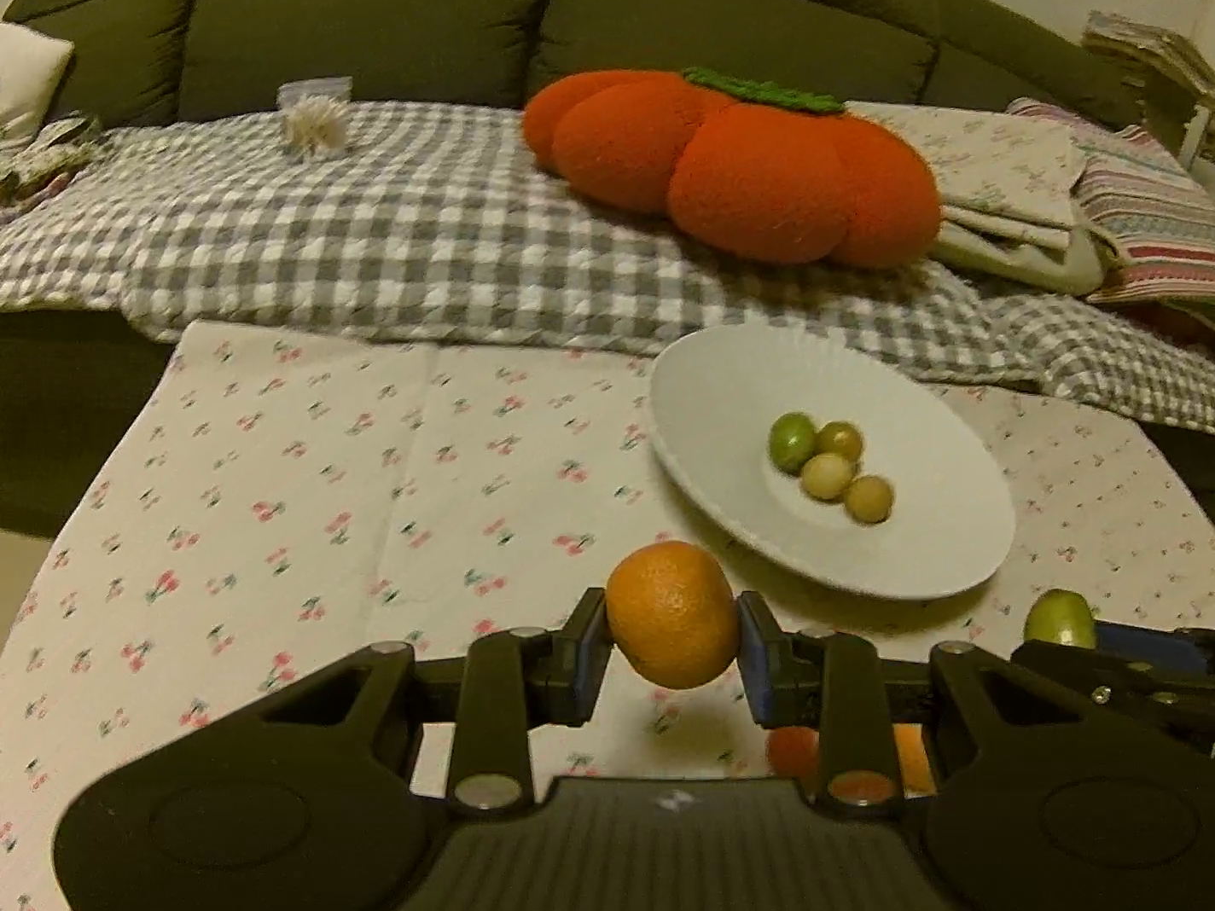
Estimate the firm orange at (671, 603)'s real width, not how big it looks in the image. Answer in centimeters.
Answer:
2.8cm
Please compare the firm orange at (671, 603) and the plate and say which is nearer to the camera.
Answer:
The firm orange
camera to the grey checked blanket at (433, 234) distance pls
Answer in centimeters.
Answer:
38.5cm
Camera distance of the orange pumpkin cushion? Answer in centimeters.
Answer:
38.9cm
